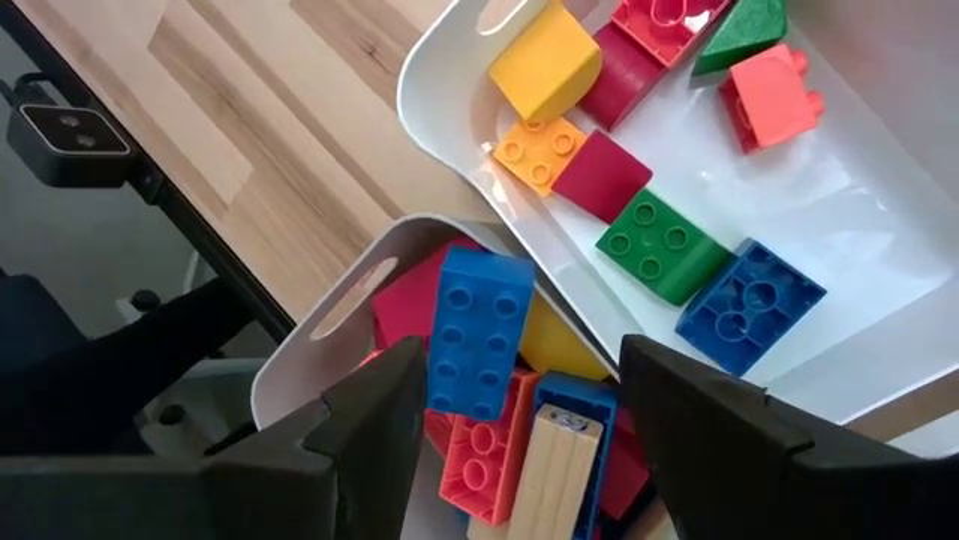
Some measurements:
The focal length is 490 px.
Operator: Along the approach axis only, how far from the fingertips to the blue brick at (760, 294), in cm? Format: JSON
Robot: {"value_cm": 8.5}
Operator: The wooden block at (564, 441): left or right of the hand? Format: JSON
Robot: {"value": "right"}
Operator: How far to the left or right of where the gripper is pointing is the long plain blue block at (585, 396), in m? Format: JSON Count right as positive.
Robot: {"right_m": 0.028}
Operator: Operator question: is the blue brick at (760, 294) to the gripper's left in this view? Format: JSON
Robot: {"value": false}
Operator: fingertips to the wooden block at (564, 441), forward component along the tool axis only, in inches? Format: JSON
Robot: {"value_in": 2.3}
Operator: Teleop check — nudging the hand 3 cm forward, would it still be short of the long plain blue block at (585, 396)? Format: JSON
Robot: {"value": true}
